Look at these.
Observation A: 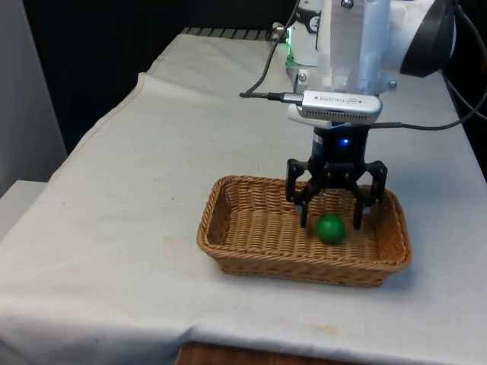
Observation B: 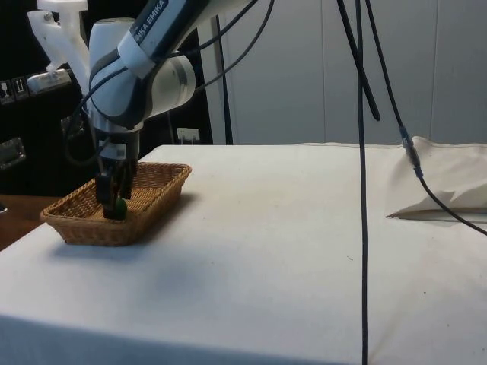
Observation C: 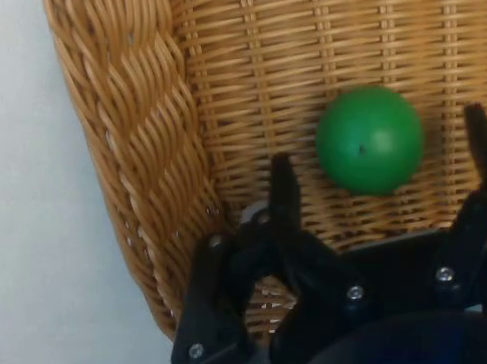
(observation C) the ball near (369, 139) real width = 46 mm
